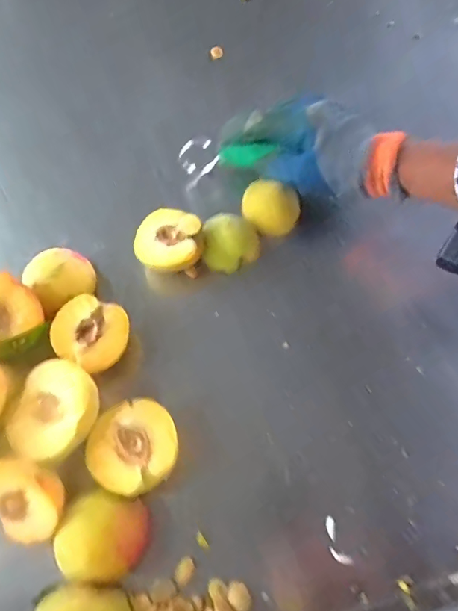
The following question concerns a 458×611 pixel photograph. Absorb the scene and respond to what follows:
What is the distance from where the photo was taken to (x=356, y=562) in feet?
0.972

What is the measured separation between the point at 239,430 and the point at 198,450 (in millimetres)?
35

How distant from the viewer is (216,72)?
1.950 ft

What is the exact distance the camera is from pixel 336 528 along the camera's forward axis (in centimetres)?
30.6

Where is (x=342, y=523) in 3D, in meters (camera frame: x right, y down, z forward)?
(0.078, 0.150, 0.309)

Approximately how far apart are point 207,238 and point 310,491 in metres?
0.217

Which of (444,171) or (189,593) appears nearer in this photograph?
(189,593)

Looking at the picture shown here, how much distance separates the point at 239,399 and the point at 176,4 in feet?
1.825

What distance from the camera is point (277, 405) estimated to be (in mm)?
351

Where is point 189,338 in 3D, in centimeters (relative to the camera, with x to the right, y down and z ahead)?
(-3.3, 2.8, 37.3)

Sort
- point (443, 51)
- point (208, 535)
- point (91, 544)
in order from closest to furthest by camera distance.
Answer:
point (91, 544), point (208, 535), point (443, 51)

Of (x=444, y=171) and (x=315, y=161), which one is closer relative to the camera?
(x=444, y=171)

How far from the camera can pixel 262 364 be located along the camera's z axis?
36.1cm

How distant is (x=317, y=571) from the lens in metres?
0.297

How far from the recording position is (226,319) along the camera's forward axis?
1.241ft

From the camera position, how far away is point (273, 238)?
401 mm

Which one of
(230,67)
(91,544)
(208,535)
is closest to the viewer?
(91,544)

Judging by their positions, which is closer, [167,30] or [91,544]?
[91,544]

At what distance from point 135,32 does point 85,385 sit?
0.520 meters

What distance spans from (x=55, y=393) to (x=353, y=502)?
22.0cm

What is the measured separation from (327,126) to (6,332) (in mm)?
298

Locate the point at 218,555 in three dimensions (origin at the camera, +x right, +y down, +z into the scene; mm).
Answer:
(-7, 169, 303)

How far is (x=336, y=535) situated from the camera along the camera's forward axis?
0.303 meters
